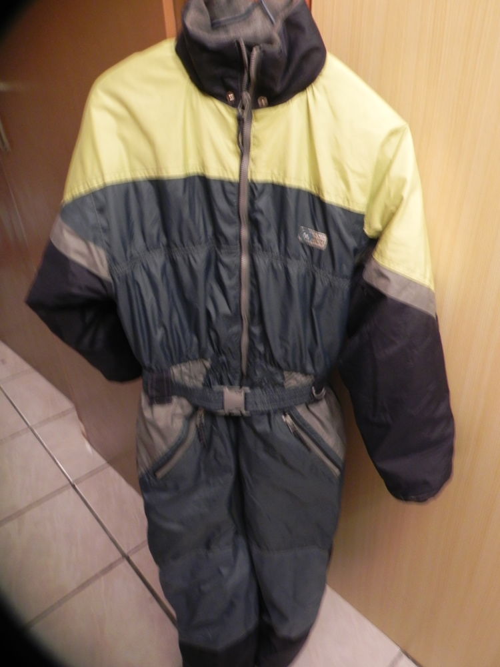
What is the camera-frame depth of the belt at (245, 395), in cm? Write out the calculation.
Opposite edges: (143, 385), (322, 396)
True size across the view: about 31.2 cm
Apparent size = sqrt((322 - 143)^2 + (396 - 385)^2) = 179 px
Focal length: about 500 px
Depth = focal length * true size / apparent size = 500 * 31.2 / 179 = 87.2 cm
